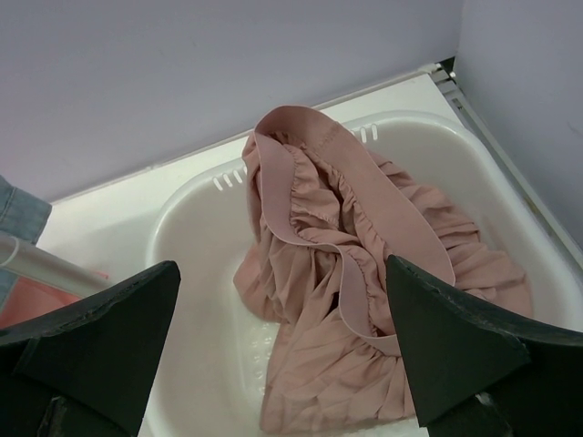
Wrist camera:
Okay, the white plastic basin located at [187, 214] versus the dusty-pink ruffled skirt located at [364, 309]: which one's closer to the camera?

The dusty-pink ruffled skirt.

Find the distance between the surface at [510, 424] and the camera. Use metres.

0.068 m.

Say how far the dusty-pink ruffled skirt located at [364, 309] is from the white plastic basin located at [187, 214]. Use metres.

0.215 m.

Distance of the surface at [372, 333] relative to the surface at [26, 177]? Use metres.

0.626 m.

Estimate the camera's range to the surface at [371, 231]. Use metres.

0.311 m.

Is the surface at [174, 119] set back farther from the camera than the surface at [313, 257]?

Yep.

